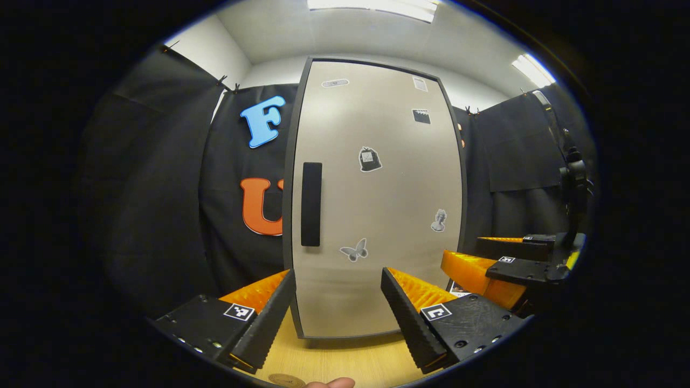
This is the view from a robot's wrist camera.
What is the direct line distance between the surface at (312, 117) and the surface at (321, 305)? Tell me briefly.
I'd say 16.8 in.
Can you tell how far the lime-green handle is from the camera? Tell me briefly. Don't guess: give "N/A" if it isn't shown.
N/A
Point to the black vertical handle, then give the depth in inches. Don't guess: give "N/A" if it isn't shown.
(311, 203), 10.9 in
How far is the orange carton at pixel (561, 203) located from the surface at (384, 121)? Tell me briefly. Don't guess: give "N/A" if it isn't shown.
N/A
